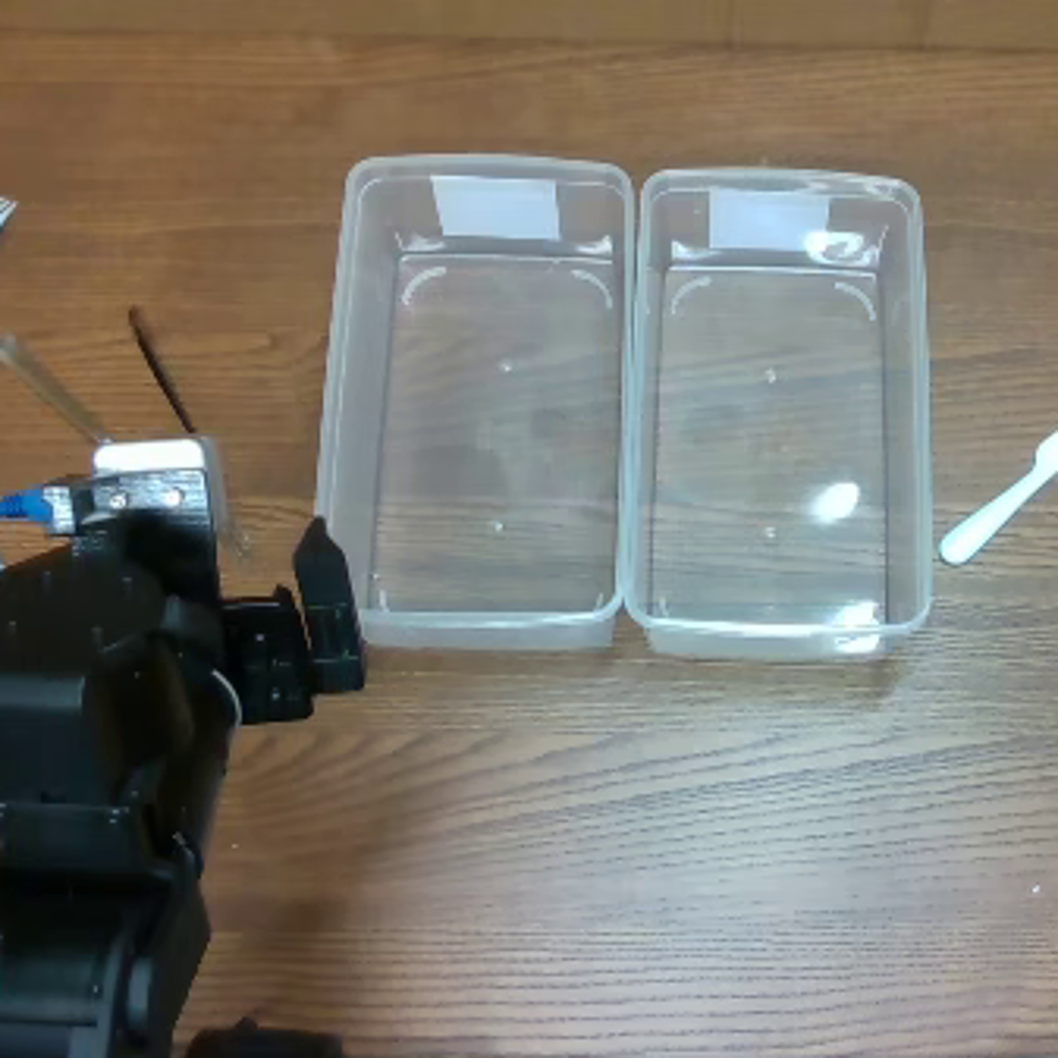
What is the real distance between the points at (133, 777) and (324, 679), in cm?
15.0
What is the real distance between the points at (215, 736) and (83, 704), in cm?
10.8
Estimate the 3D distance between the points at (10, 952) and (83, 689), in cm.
8.5
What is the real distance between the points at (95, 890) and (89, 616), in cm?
8.9
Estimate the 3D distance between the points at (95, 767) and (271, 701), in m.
0.152
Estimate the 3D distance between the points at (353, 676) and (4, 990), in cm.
21.6
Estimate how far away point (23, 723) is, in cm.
44.7
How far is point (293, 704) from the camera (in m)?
0.611
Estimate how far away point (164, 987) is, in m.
0.463
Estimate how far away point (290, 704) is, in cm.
61.1
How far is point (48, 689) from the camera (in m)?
0.440
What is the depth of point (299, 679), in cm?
60.4
